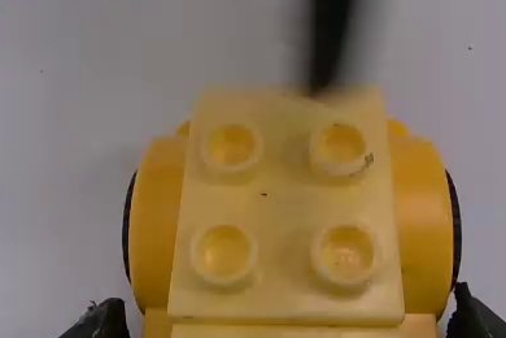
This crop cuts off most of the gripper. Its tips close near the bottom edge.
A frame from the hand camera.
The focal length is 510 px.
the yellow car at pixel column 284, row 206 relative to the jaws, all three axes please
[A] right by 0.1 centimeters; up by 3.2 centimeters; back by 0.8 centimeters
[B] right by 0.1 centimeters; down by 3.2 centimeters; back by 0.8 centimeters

A

